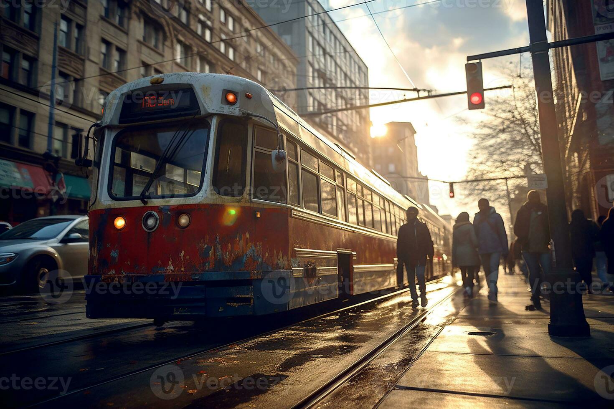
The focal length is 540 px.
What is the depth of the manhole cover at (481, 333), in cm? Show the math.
Edge pixels: (467, 333), (495, 334)
True span ~ 32.7 cm
Apparent span = sqrt((495 - 467)**2 + (334 - 333)**2) = 28 px
Depth = focal length * true span / apparent span = 540 * 32.7 / 28 = 630.6 cm
